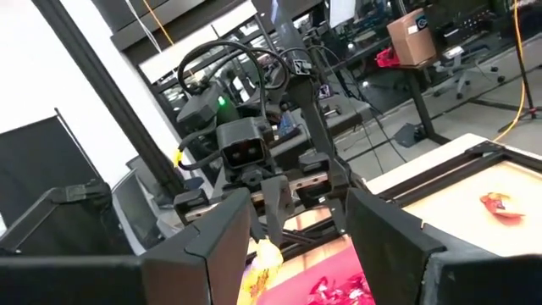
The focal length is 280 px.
**Question:** What's the move from fingertips to the yellow candy packet at (260, 275), per gripper axis?
**Answer:** Left: 0.024 metres; down: 0.118 metres; forward: 0.079 metres.

